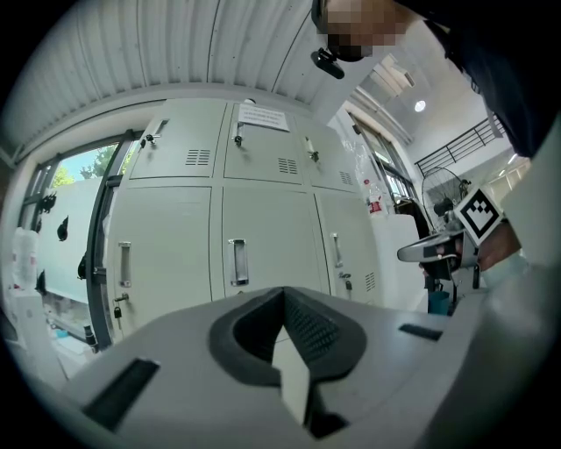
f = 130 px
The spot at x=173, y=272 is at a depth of 24 centimetres.
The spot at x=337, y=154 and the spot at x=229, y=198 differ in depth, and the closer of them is the spot at x=229, y=198.
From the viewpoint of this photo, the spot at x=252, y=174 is 38 centimetres away.
